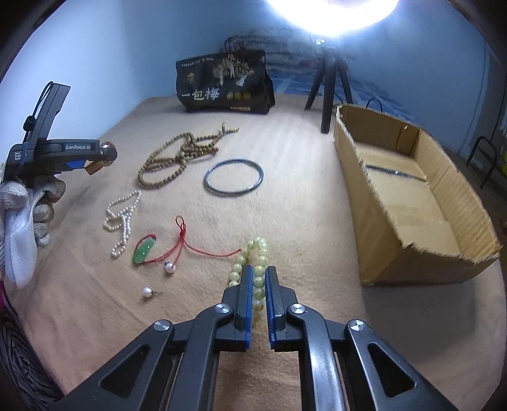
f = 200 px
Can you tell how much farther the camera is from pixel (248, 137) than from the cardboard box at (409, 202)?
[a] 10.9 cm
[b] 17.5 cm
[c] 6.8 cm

a

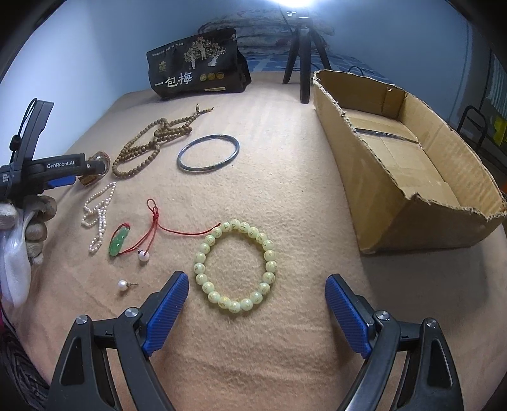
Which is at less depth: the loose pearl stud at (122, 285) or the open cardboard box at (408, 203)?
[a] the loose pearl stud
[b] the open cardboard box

b

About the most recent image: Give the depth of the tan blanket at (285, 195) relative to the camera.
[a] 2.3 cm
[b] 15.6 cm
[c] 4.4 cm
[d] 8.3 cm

b

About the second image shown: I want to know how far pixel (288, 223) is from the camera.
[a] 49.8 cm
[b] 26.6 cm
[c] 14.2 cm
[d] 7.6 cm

c

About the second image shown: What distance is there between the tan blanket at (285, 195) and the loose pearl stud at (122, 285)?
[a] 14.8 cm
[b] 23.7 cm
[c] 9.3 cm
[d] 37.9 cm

a

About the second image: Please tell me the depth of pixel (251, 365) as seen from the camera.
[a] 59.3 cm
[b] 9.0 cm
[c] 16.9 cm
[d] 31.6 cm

b

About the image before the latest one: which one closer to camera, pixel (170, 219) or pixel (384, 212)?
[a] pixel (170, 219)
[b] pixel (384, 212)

b

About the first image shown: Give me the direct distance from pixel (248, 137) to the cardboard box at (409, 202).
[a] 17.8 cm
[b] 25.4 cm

b

